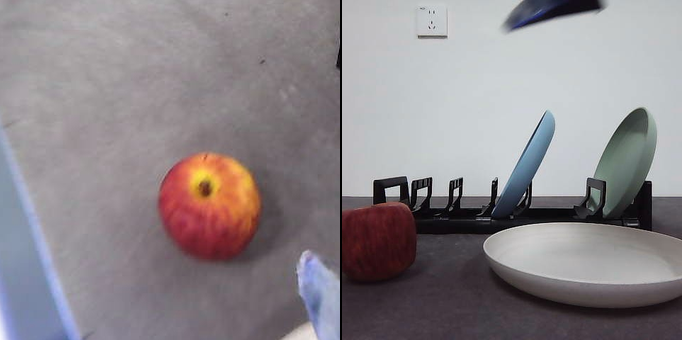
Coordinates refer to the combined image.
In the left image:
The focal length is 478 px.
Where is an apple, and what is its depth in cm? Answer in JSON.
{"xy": [210, 204], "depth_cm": 31.2}
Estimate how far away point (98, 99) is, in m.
0.459
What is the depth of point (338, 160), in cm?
37.6
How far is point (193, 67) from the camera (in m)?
0.453
